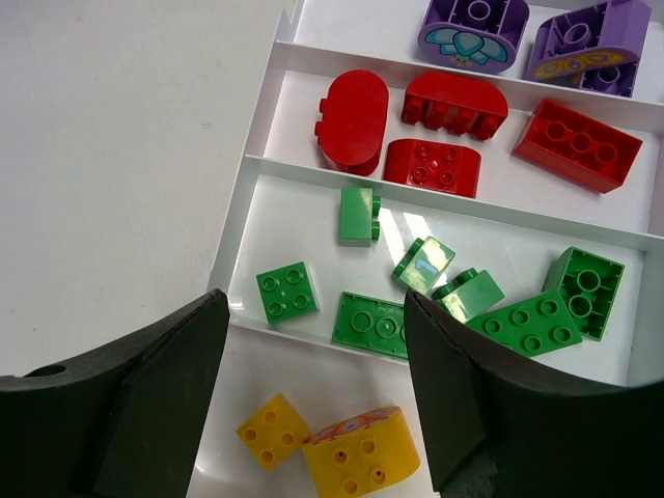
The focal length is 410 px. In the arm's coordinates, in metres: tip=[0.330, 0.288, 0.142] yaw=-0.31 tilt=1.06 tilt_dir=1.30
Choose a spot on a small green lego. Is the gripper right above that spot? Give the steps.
Small green lego: at (473, 291)
Where the gripper would land: (334, 311)
Offset right in the image: about 0.081 m
Offset up in the image: about 0.011 m
Image right, in the arm's axes = (cos(yaw), sin(yaw)) = (cos(-0.31), sin(-0.31)) = (0.952, -0.305)
Image up, in the arm's axes = (-sin(yaw), cos(yaw)) = (0.305, 0.952)
Move = offset right * image right + offset up * image up = 0.081 * (0.952, -0.305) + 0.011 * (0.305, 0.952) = (0.080, -0.014) m
New position = tip + move = (0.330, 0.288) + (0.080, -0.014) = (0.410, 0.274) m
Distance to move = sqrt(0.080^2 + (-0.014)^2) = 0.081 m
Lined up (within 0.02 m)? 0.081 >= 0.02, so no
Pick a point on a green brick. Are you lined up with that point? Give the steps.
Green brick: at (586, 279)
Where the gripper would land: (334, 311)
Offset right in the image: about 0.154 m
Offset up in the image: about 0.019 m
Image right, in the arm's axes = (cos(yaw), sin(yaw)) = (cos(-0.31), sin(-0.31)) = (0.952, -0.305)
Image up, in the arm's axes = (-sin(yaw), cos(yaw)) = (0.305, 0.952)
Move = offset right * image right + offset up * image up = 0.154 * (0.952, -0.305) + 0.019 * (0.305, 0.952) = (0.152, -0.029) m
New position = tip + move = (0.330, 0.288) + (0.152, -0.029) = (0.482, 0.259) m
Distance to move = sqrt(0.152^2 + (-0.029)^2) = 0.155 m
Lined up (within 0.02 m)? 0.155 >= 0.02, so no
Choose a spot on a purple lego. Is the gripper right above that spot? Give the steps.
Purple lego: at (473, 35)
Where the gripper would land: (334, 311)
Offset right in the image: about 0.086 m
Offset up in the image: about 0.165 m
Image right, in the arm's axes = (cos(yaw), sin(yaw)) = (cos(-0.31), sin(-0.31)) = (0.952, -0.305)
Image up, in the arm's axes = (-sin(yaw), cos(yaw)) = (0.305, 0.952)
Move = offset right * image right + offset up * image up = 0.086 * (0.952, -0.305) + 0.165 * (0.305, 0.952) = (0.132, 0.131) m
New position = tip + move = (0.330, 0.288) + (0.132, 0.131) = (0.462, 0.419) m
Distance to move = sqrt(0.132^2 + 0.131^2) = 0.186 m
Lined up (within 0.02 m)? 0.186 >= 0.02, so no
